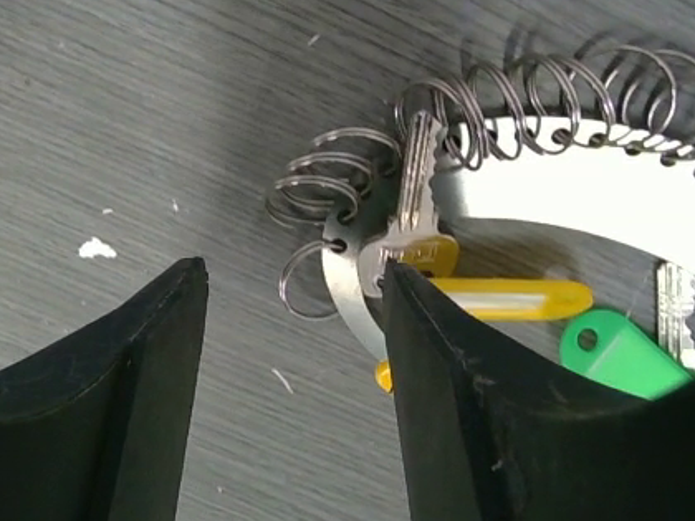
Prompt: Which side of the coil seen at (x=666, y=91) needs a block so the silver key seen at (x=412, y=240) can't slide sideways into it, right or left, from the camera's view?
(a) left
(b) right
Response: a

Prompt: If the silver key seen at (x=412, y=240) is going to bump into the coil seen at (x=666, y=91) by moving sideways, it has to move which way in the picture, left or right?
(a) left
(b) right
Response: b

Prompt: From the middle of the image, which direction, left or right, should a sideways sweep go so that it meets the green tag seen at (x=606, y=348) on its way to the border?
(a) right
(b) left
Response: a

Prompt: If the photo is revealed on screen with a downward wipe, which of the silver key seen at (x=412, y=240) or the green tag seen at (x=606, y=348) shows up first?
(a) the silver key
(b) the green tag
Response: a

